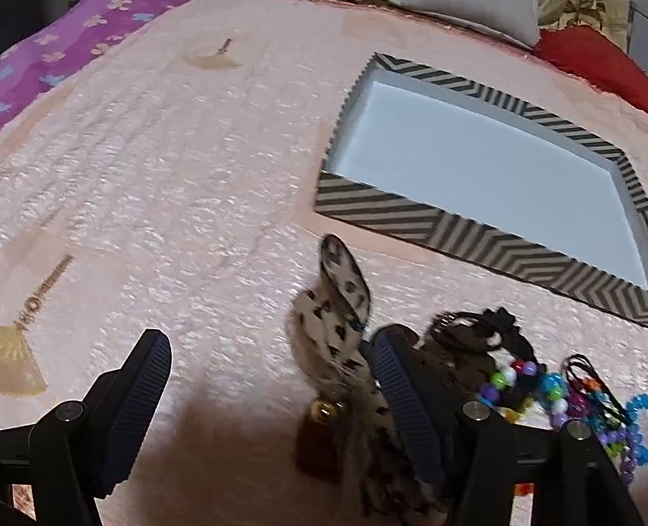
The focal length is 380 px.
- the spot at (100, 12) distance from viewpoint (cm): 45.6
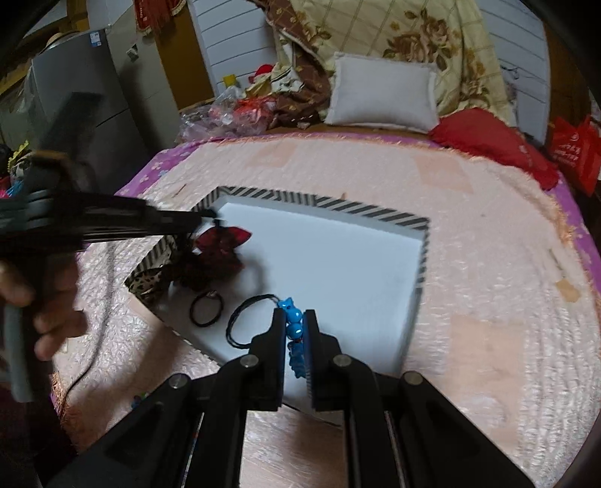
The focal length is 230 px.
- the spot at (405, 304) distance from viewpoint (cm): 20.1
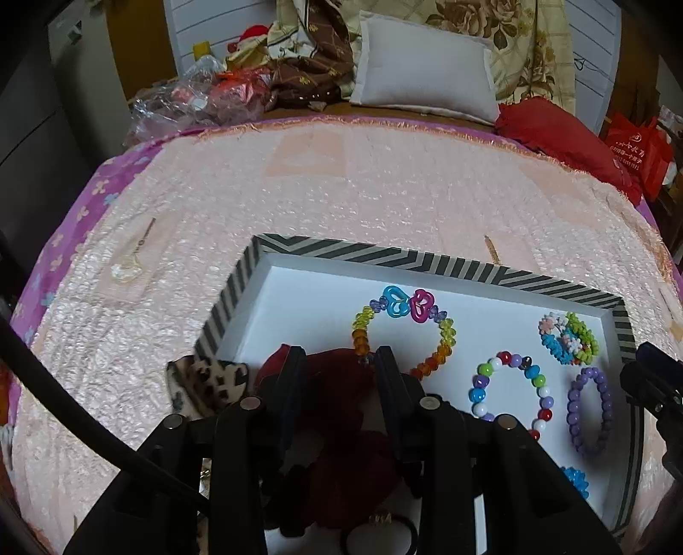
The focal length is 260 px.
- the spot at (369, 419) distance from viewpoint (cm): 13.8
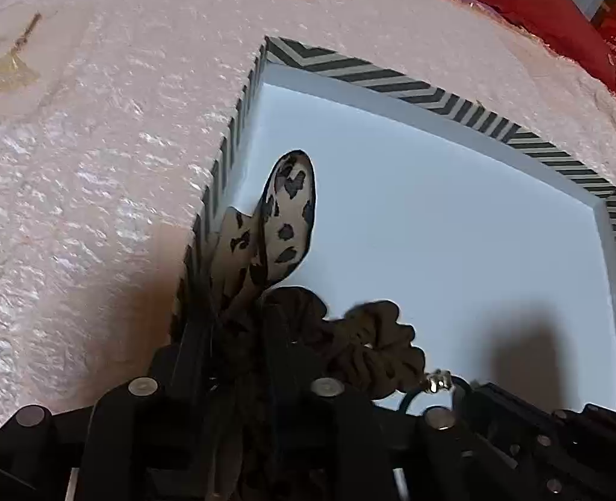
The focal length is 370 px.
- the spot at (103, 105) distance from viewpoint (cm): 17.7
